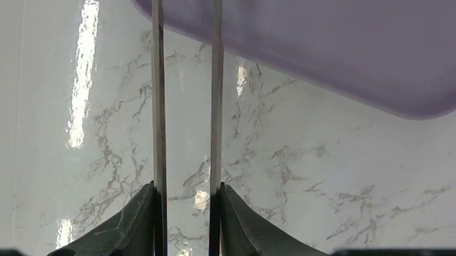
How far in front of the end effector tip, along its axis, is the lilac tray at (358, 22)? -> 9.5 cm
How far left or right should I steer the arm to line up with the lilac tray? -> right 10.0 cm
